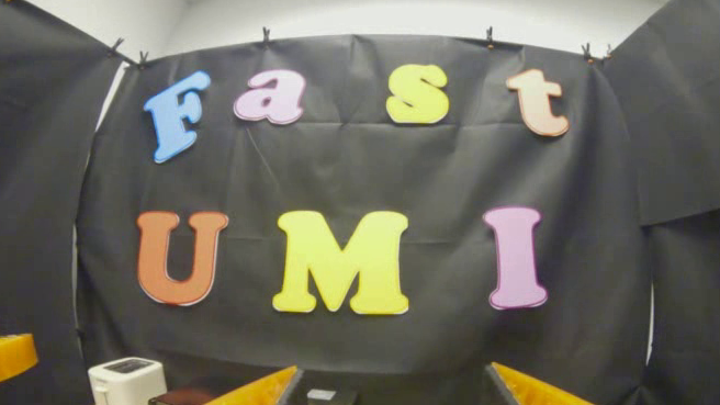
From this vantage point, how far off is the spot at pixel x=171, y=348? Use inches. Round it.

32 inches, roughly.

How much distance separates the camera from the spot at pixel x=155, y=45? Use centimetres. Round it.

Estimated at 139 centimetres.

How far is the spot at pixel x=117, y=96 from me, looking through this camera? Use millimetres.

Around 913 millimetres.

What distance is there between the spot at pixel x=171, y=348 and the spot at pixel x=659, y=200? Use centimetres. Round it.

I'd say 145 centimetres.

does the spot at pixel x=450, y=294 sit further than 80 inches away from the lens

No

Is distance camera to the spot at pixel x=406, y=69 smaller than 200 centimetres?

Yes

